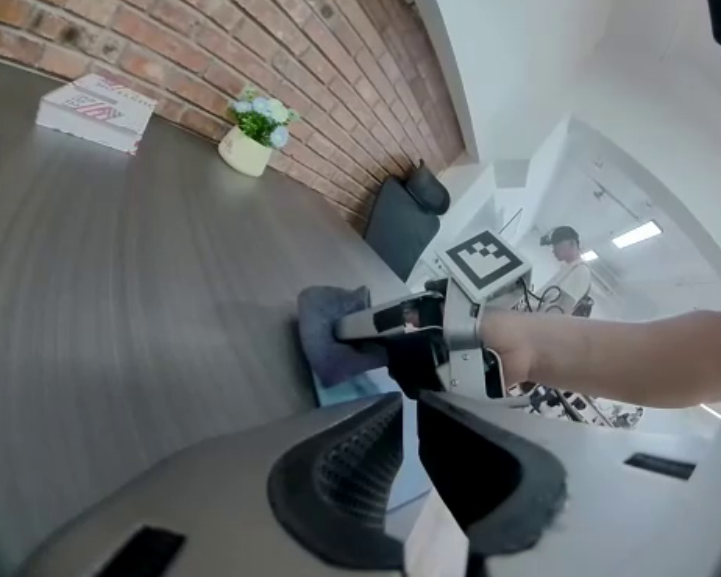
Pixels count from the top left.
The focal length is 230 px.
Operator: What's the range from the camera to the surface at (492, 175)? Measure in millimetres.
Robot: 1228 millimetres.
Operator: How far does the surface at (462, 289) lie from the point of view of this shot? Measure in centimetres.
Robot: 17.5 centimetres.
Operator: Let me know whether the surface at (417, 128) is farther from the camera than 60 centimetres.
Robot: Yep.
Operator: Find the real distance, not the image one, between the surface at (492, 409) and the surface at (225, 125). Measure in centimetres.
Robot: 74.8 centimetres.
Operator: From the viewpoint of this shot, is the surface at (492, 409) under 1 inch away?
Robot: Nope.
